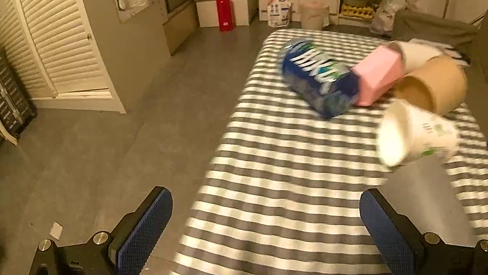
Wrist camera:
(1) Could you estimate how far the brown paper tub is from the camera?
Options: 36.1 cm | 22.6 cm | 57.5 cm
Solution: 22.6 cm
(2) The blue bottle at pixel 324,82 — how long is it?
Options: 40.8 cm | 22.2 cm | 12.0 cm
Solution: 12.0 cm
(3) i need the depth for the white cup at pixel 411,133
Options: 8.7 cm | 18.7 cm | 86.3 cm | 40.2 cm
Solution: 18.7 cm
